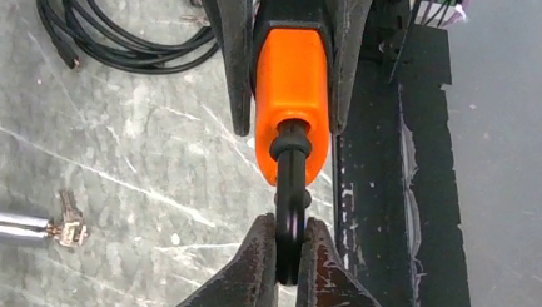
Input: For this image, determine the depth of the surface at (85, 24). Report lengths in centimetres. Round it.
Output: That's 49 cm.
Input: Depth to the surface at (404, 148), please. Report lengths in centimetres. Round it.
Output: I'd say 51 cm.
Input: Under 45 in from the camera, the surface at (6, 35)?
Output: yes
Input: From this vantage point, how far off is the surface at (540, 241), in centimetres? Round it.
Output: 50 cm from the camera.
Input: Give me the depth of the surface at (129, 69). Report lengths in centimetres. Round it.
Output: 48 cm or so.
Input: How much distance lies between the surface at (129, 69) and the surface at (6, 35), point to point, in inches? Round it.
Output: Just about 4 in.
